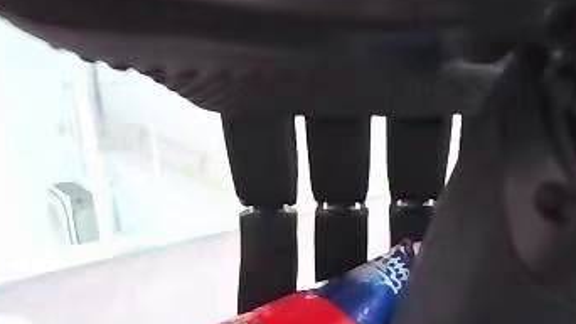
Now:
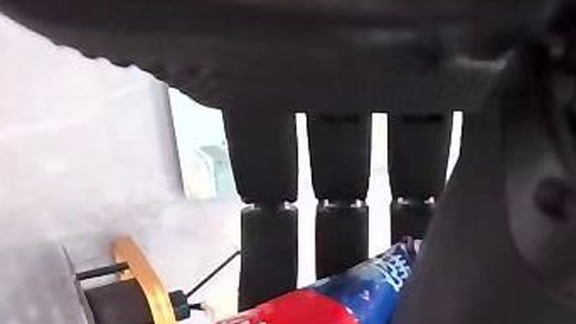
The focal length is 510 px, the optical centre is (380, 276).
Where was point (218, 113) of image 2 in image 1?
moved
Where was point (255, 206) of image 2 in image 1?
on the gripper
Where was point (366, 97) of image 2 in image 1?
on the gripper
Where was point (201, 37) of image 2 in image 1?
on the gripper
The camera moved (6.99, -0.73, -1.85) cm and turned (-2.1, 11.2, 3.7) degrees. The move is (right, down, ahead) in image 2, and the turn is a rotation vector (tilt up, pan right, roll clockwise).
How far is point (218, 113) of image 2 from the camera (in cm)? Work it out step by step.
In image 1: it moved, so can't triangulate
Estimated depth ≈ 5.2 cm
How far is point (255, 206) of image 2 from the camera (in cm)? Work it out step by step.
In image 1: it moves with the camera, so can't triangulate
Estimated depth ≈ 5.6 cm
